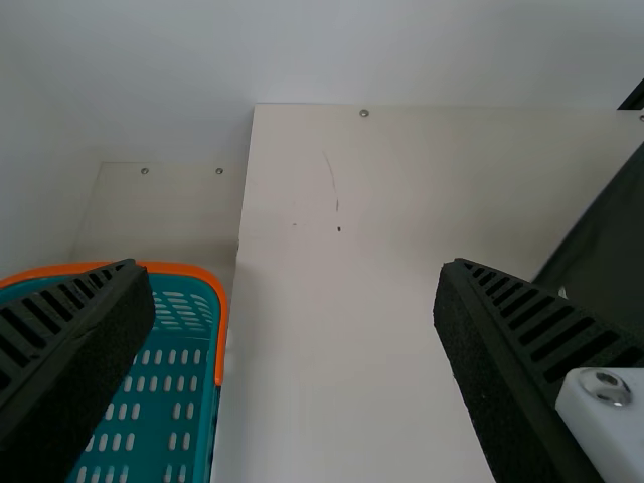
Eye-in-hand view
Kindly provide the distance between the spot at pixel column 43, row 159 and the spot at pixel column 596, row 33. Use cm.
79.7 cm

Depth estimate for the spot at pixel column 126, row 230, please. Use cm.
67.0 cm

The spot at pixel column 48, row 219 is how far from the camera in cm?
59.9 cm

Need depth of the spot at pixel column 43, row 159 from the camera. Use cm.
58.7 cm

